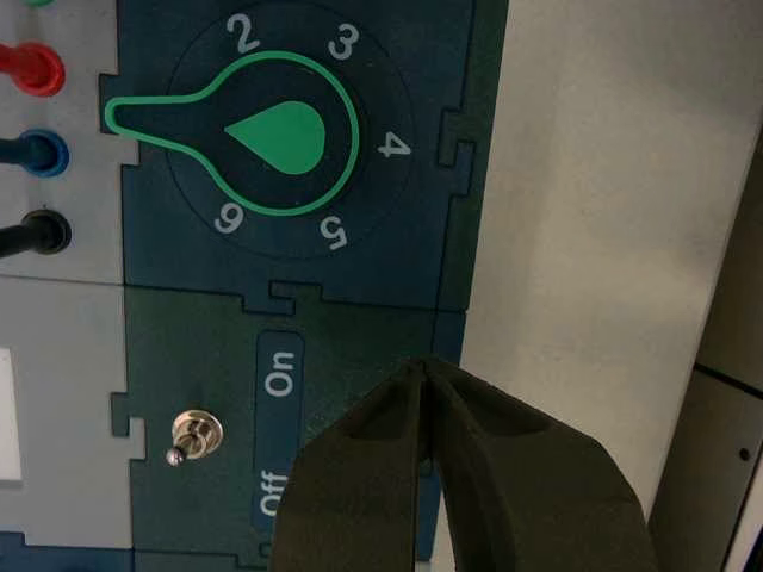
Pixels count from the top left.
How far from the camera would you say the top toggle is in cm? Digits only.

17

